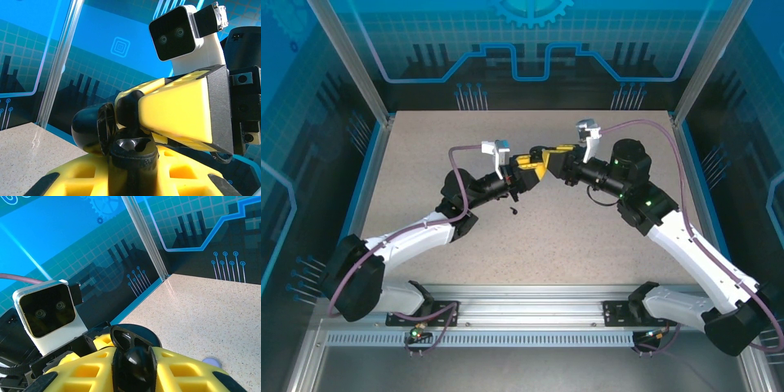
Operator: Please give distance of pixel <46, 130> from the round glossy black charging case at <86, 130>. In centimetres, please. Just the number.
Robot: 78.6
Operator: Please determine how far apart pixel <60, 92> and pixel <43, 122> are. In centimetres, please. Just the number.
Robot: 17.8
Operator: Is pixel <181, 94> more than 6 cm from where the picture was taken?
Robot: Yes
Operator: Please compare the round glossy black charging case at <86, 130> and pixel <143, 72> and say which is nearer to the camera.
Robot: round glossy black charging case at <86, 130>
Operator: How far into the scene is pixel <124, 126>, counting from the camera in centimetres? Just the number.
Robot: 9.4
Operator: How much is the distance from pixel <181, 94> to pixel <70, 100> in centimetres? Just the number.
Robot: 76.5
